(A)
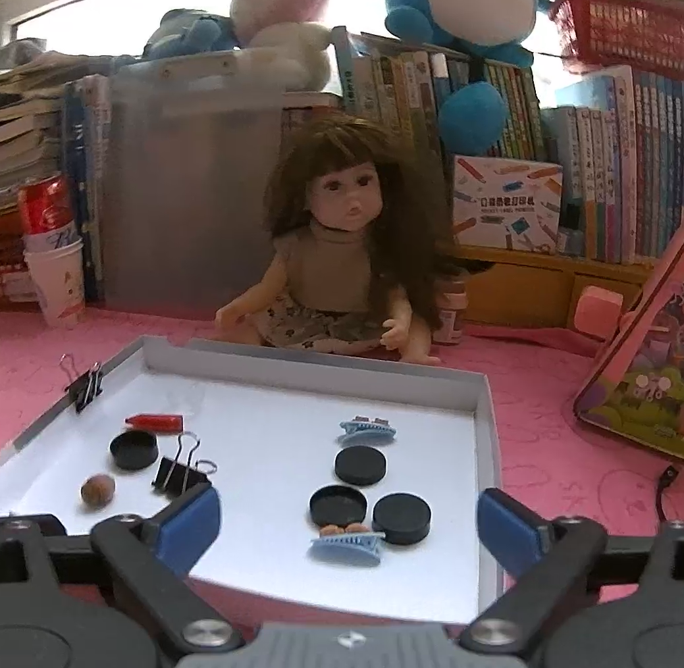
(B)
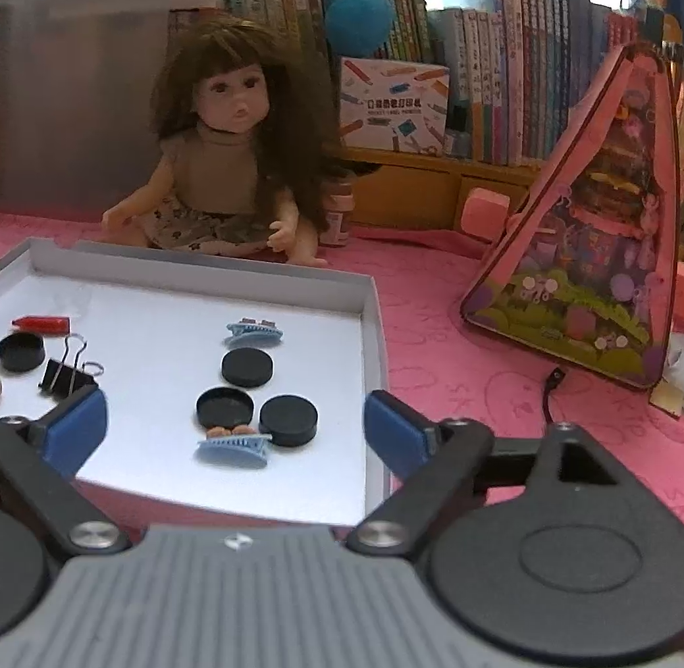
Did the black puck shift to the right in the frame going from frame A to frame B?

No.

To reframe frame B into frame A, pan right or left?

Left.

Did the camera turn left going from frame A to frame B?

No.

